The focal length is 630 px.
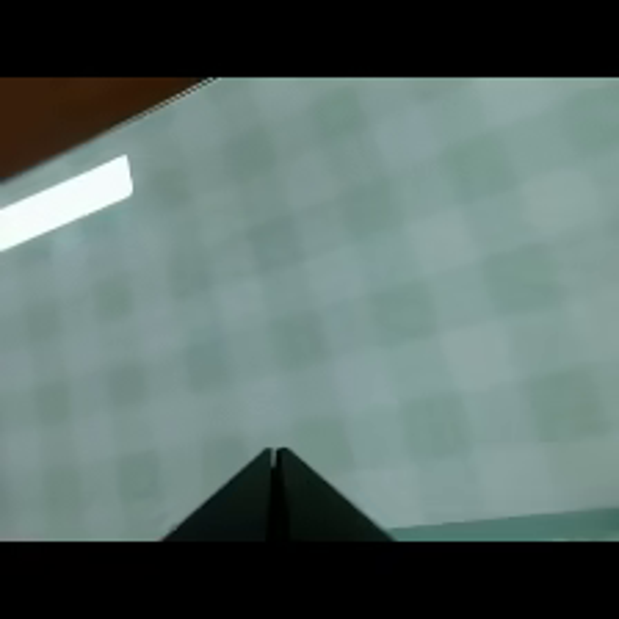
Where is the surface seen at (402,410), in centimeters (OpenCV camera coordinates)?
(9.0, 4.5, 42.8)

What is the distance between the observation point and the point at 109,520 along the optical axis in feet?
1.666

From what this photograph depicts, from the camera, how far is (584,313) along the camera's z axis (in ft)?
1.251

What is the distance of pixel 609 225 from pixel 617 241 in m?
0.011

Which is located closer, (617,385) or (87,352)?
(617,385)

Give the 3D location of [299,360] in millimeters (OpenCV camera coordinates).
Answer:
(23, 12, 464)

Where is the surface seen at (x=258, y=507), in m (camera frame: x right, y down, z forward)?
(-0.002, 0.038, 0.148)

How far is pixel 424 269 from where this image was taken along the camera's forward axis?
43.6 centimetres

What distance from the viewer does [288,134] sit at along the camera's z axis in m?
0.492

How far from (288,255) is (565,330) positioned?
199 millimetres

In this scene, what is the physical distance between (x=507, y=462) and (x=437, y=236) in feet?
0.514

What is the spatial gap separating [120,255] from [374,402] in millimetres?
259

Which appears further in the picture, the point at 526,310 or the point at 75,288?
the point at 75,288

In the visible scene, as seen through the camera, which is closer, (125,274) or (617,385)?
(617,385)

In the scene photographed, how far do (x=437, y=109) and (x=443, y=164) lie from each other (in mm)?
41

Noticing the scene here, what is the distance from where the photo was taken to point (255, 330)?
1.586 ft

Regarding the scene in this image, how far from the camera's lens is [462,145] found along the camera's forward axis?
434 mm

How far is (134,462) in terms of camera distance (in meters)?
0.509

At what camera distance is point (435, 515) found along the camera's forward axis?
1.342ft

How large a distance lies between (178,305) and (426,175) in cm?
21.6

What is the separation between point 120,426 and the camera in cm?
52.0
